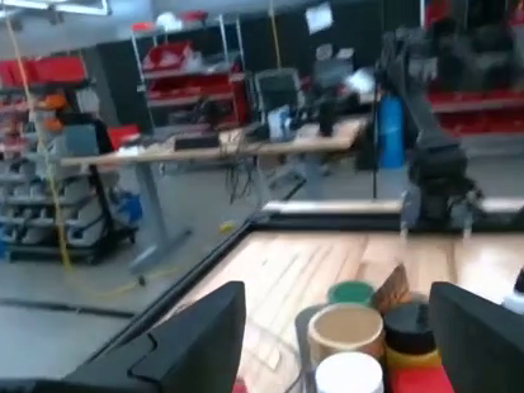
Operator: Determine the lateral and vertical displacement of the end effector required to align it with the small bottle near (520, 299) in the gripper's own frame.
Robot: right: 17.9 cm; down: 12.2 cm
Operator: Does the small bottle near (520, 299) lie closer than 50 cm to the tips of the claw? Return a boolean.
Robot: true
